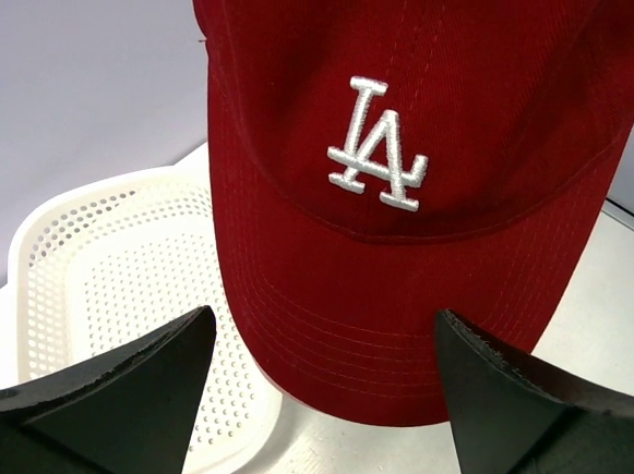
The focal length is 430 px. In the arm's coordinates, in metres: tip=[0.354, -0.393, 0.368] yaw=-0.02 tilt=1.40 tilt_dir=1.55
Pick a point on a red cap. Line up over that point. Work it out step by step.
Red cap: pixel (414, 153)
Spot straight below the gripper: (326, 321)
Offset right in the image ~ 0.025 m
Offset up in the image ~ 0.031 m
Image right, in the arm's axes = (cos(yaw), sin(yaw)) = (cos(-0.02), sin(-0.02)) = (1.000, -0.020)
Image up, in the arm's axes = (-sin(yaw), cos(yaw)) = (0.020, 1.000)
Move = offset right * image right + offset up * image up = 0.025 * (1.000, -0.020) + 0.031 * (0.020, 1.000) = (0.026, 0.030) m
New position = tip + move = (0.354, -0.393) + (0.026, 0.030) = (0.380, -0.363) m
Length of the move = sqrt(0.026**2 + 0.030**2) = 0.040 m
Lined up to begin with (within 0.02 m)? 0.040 >= 0.02, so no
